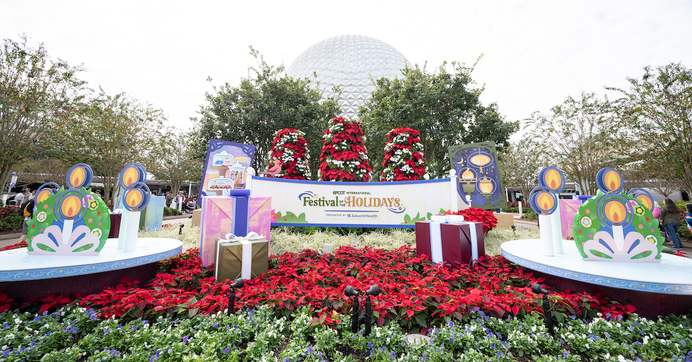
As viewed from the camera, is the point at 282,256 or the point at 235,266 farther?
the point at 282,256

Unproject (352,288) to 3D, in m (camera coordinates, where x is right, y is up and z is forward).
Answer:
(0.07, -1.05, 2.54)

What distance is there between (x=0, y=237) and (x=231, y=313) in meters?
12.8

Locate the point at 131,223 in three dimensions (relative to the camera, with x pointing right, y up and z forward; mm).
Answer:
(-3352, -661, 4043)

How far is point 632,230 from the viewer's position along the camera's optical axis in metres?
3.40

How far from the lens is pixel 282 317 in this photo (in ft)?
9.53

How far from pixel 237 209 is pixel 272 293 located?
1977mm

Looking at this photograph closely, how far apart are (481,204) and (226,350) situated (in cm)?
949

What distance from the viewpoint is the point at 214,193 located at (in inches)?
356

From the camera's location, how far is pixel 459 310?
2891 millimetres

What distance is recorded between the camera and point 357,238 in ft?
22.2

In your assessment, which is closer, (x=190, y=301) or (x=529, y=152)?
(x=190, y=301)

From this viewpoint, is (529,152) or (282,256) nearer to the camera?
(282,256)

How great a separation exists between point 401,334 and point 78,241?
4.54 m

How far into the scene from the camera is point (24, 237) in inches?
269

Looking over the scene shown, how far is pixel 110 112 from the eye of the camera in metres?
13.7

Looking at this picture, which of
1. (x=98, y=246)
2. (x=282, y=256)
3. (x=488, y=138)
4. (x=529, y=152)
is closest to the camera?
(x=98, y=246)

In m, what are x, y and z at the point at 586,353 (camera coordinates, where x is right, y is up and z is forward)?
(2.15, -1.54, 2.31)

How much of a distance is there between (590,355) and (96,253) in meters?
5.95

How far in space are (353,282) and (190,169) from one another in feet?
85.0

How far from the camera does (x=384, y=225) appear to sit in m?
6.99

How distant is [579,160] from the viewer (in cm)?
1442

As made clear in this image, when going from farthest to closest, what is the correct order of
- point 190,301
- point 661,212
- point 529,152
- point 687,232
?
point 529,152 > point 687,232 > point 661,212 > point 190,301
